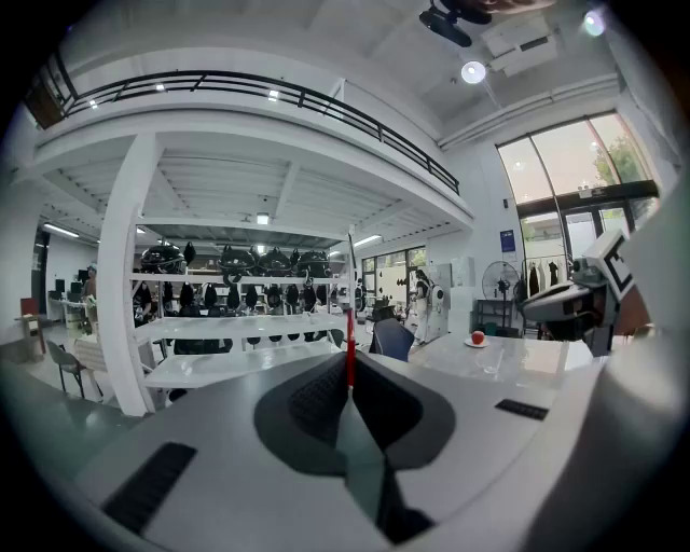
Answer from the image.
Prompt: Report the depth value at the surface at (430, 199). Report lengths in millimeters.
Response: 2316

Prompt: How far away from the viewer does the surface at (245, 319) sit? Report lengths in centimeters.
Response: 145.2

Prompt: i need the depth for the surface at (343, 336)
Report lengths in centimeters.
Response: 214.2

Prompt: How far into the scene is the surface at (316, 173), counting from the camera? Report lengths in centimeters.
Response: 201.4

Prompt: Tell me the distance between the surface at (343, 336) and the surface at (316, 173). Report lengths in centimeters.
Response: 229.2

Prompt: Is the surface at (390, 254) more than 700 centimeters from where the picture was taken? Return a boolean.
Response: False

